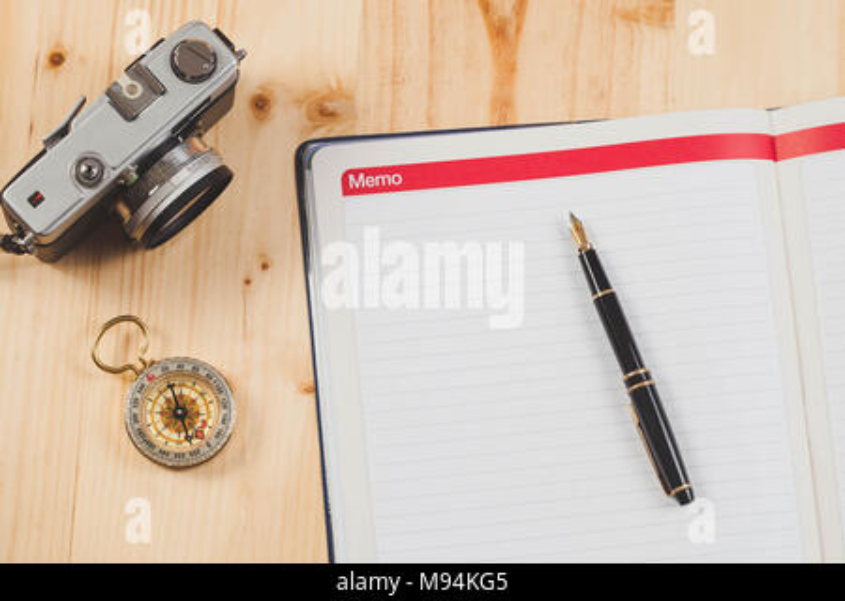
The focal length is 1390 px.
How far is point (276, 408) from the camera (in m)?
0.622
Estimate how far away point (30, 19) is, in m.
0.644
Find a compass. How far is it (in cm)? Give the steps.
Position in the image: (173, 406)
Endpoints: (104, 325), (216, 453)
Span in pixels = √((216 - 104)² + (453 - 325)²) = 170 px
Real span ≈ 7.5 cm
Depth = focal length × real span / span in pixels = 1390 × 7.5 / 170 = 61.3 cm
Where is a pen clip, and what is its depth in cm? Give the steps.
Position in the image: (648, 451)
Endpoints: (631, 404), (667, 494)
Span in pixels = √((667 - 631)² + (494 - 404)²) = 97 px
Real span ≈ 4.2 cm
Depth = focal length × real span / span in pixels = 1390 × 4.2 / 97 = 60.2 cm
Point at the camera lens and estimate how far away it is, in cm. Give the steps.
Position in the image: (173, 192)
Endpoints: (128, 233), (216, 153)
Span in pixels = √((216 - 128)² + (233 - 153)²) = 119 px
Real span ≈ 5.1 cm
Depth = focal length × real span / span in pixels = 1390 × 5.1 / 119 = 59.6 cm
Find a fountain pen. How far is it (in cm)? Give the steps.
Position in the image: (633, 376)
Endpoints: (573, 215), (686, 504)
Span in pixels = √((686 - 573)² + (504 - 215)²) = 310 px
Real span ≈ 13.6 cm
Depth = focal length × real span / span in pixels = 1390 × 13.6 / 310 = 61.0 cm
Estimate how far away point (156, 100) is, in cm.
57.5
